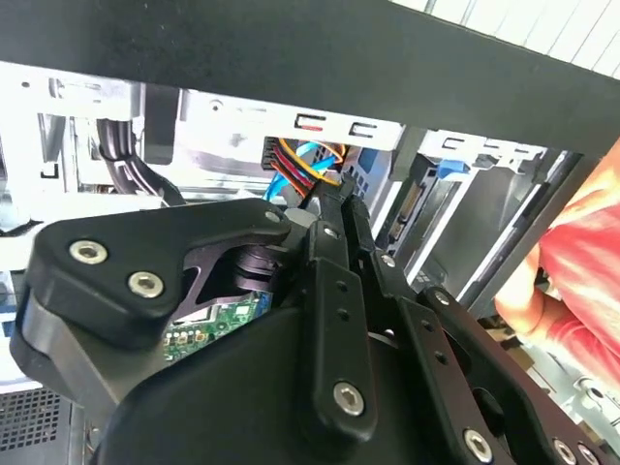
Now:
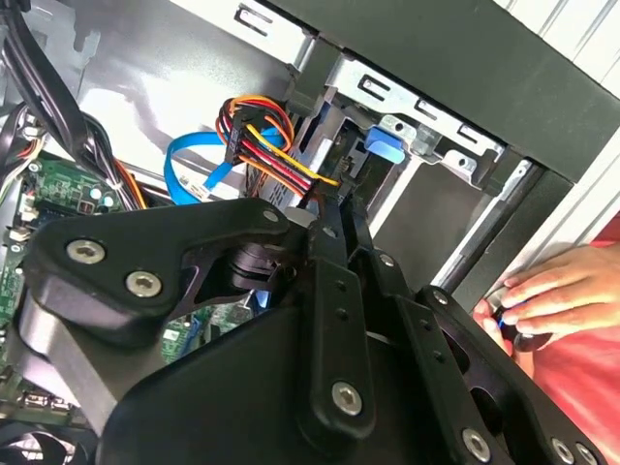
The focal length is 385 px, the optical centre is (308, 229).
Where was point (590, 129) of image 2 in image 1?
[618, 116]
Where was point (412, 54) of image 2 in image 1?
[485, 116]
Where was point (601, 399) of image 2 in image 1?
[595, 257]
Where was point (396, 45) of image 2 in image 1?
[474, 113]
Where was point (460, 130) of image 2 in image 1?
[517, 148]
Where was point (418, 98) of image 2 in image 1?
[486, 139]
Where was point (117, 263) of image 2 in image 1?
on the gripper
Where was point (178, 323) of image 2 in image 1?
[248, 301]
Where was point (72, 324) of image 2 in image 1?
on the gripper
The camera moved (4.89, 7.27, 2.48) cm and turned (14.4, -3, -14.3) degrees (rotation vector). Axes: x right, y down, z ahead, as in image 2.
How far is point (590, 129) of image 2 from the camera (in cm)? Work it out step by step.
In image 1: (618, 116)
Lens distortion: small
Without the rotation = (618, 116) rotated by (-14.4, 3, 14.3) degrees = (654, 296)
Parallax in y = 296 - 129 = 167 px
Pixels from centre = 296 - 229 = 67 px
Depth = (focal length · move down - pixels from centre · move ahead) / parallax = (385 · 7.27 - 67 · 2.48) / 167 = (2798.95 - 166.16) / 167 = 2632.79 / 167 = 15.8 cm
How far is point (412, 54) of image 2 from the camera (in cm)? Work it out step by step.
In image 1: (485, 116)
Lens distortion: small
Without the rotation = (485, 116) rotated by (-14.4, 3, 14.3) degrees = (515, 262)
Parallax in y = 262 - 54 = 208 px
Pixels from centre = 262 - 229 = 33 px
Depth = (focal length · move down - pixels from centre · move ahead) / parallax = (385 · 7.27 - 33 · 2.48) / 208 = (2798.95 - 81.84) / 208 = 2717.11 / 208 = 13.1 cm
